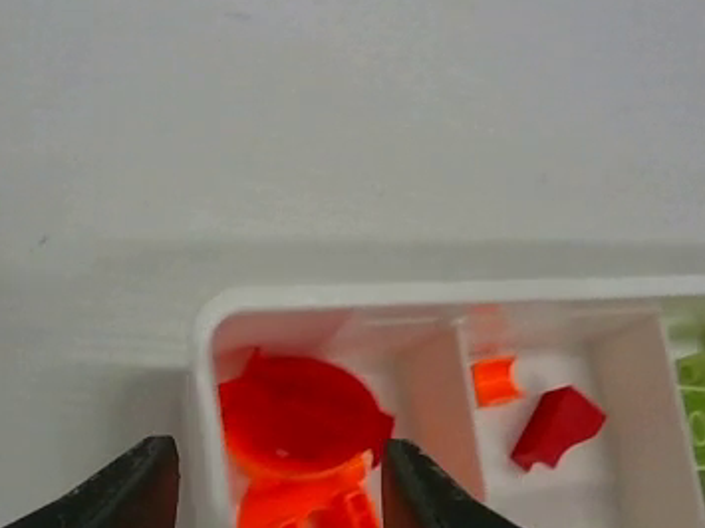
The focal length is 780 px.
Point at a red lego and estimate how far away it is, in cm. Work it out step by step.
Pixel: (564, 419)
Edge pixels: (519, 465), (586, 398)
Size in the image = √((586 − 519)² + (465 − 398)²) = 95 px
True size ≈ 3.5 cm
Depth = focal length × true size ÷ size in the image = 780 × 3.5 ÷ 95 = 28.7 cm
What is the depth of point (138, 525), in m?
0.117
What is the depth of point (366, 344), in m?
0.252
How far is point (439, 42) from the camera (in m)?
0.319
